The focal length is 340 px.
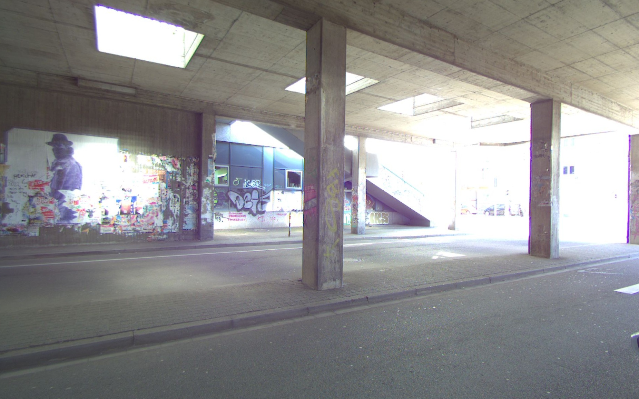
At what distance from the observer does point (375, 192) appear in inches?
804

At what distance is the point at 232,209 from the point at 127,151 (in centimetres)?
609

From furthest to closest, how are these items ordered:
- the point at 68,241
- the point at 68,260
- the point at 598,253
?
the point at 68,241 → the point at 598,253 → the point at 68,260

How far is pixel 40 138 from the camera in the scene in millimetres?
9975

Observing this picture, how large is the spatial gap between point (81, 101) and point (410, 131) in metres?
13.9

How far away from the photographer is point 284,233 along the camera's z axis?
14225 millimetres

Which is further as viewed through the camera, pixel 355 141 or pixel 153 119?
pixel 355 141

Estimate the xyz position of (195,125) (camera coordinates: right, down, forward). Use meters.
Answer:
(-4.50, -2.57, 12.29)

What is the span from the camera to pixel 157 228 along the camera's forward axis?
11659 millimetres

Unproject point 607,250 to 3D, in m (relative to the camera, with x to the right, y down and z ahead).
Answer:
(8.77, 1.48, 10.38)

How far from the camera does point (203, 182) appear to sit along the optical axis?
40.1ft

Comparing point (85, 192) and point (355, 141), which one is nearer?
point (85, 192)

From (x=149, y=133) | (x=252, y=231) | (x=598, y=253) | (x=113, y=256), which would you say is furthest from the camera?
(x=252, y=231)

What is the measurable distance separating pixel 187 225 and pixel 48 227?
13.0ft

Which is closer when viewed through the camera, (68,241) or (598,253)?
(598,253)

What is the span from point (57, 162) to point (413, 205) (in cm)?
1706

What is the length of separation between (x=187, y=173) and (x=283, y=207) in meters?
6.62

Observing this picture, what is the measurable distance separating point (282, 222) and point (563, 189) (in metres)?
42.0

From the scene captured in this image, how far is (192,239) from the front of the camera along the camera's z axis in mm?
11745

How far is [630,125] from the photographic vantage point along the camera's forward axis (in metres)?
12.1

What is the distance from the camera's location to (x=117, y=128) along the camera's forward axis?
1100 cm

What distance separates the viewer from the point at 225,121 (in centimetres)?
1625

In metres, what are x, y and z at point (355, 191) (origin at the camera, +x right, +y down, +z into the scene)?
(1.71, -0.37, 15.93)
